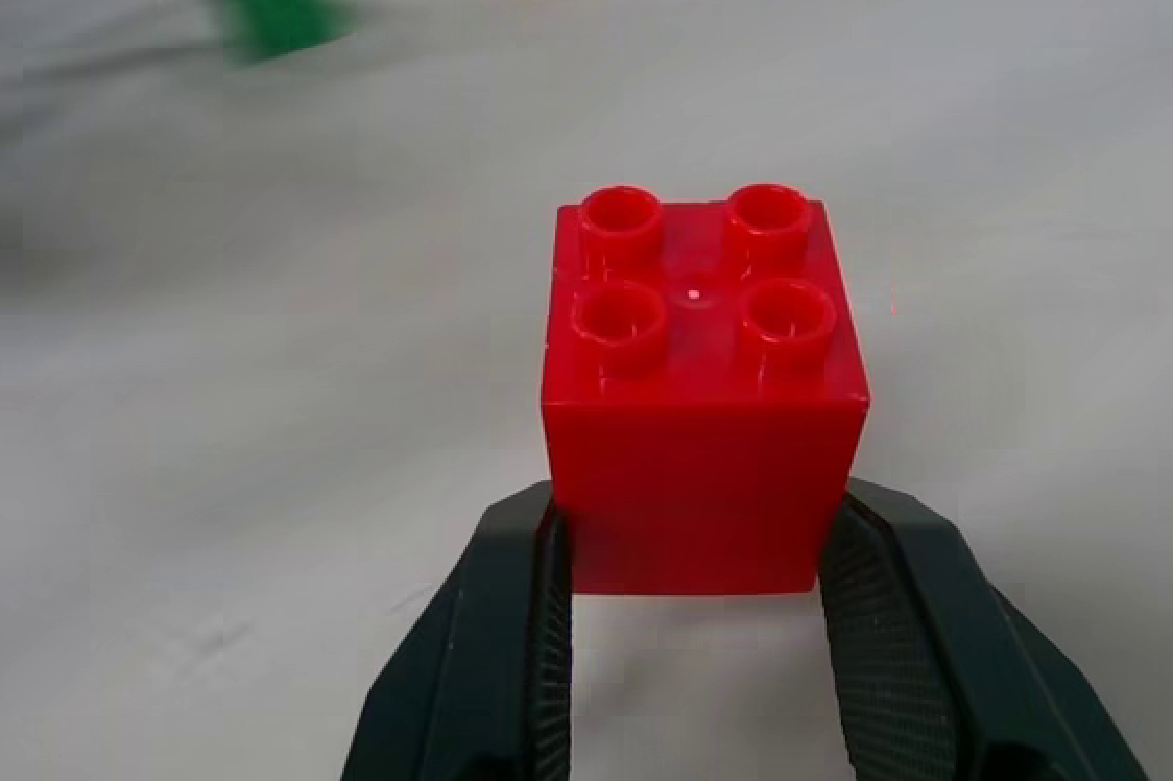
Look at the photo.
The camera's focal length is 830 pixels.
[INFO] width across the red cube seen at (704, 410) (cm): 3.1
